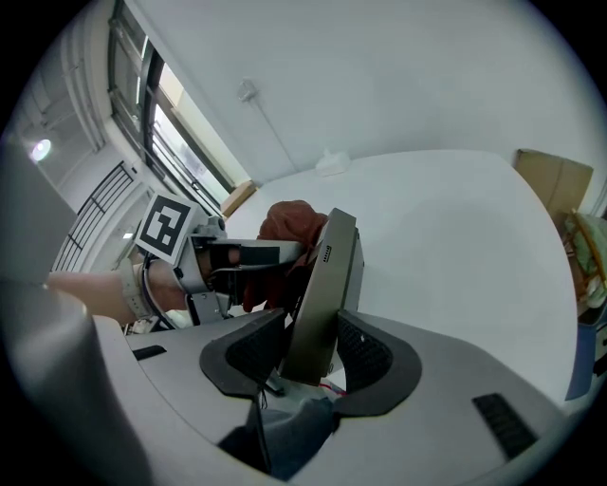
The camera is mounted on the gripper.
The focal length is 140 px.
what depth is the cloth @ column 288, row 219 at
165 millimeters
What's the z-distance of the flat grey slab @ column 321, row 276 from the camera?
110 millimeters
Looking at this photo, what's the depth of the surface at column 261, row 360?
73 millimeters
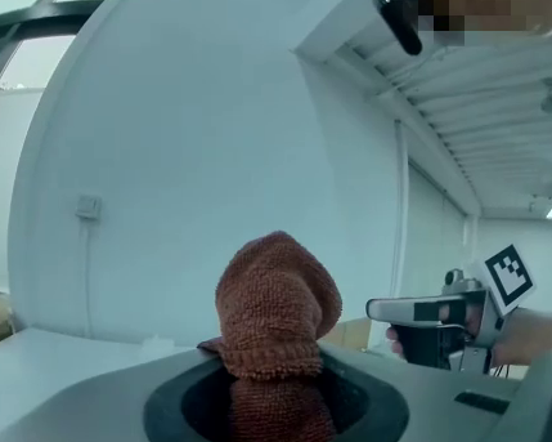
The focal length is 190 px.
what depth is the cloth @ column 277, row 294 at
76 millimeters
What's the z-distance of the surface at column 332, row 90 from the camera?
1156 millimeters
Looking at this photo, what's the depth of the surface at column 269, row 391?
54 millimeters
